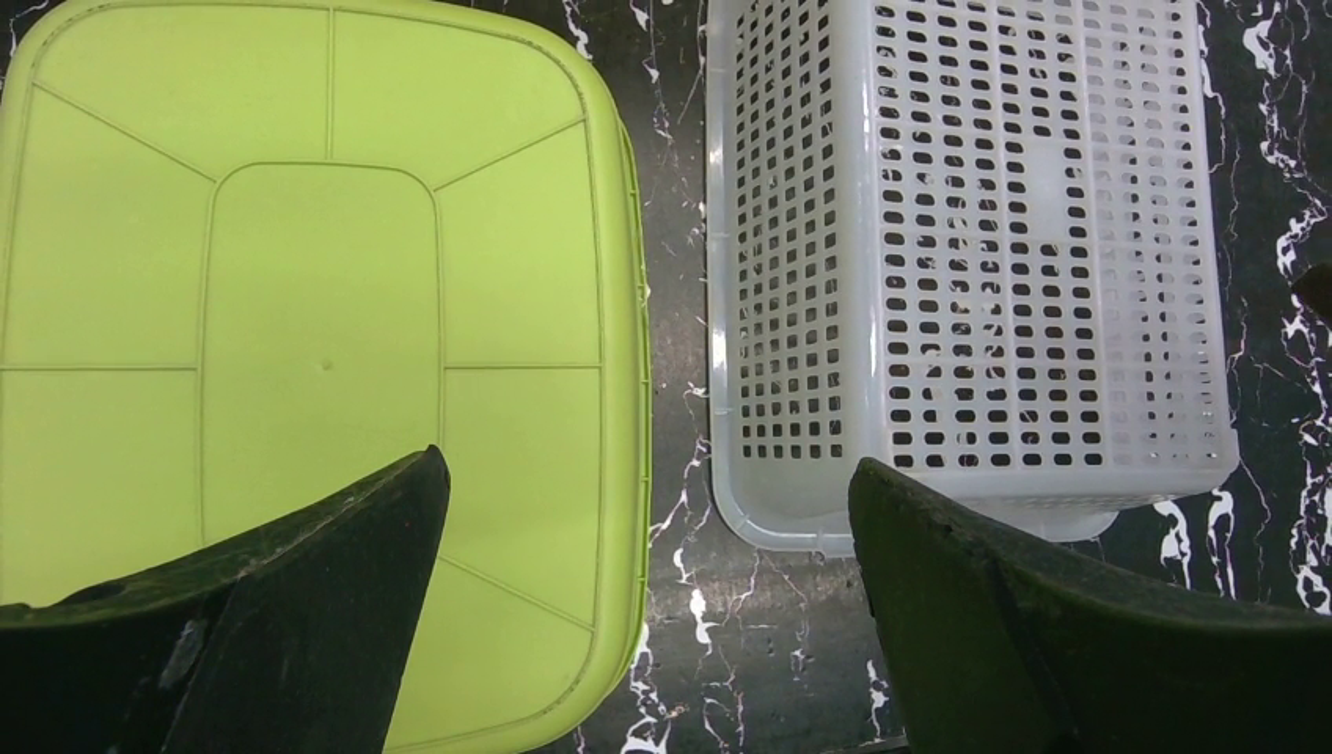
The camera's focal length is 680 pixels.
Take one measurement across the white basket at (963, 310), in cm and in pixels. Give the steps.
Actual size ≈ 24.6 cm
Edge pixels: (709, 279), (1214, 268)
Apparent size = √((1214 − 709)² + (279 − 268)²) = 505 px
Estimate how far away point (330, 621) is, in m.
0.094
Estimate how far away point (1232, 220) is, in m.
0.456
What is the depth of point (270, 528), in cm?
9.9
